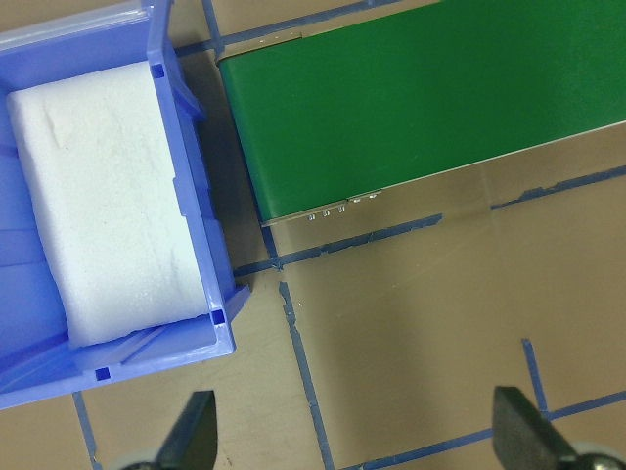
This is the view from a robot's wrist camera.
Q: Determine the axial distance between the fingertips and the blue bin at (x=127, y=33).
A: 10.6 inches
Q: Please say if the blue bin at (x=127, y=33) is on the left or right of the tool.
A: left
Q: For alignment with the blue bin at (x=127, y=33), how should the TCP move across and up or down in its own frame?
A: 7.2 inches to the left; 8.4 inches up
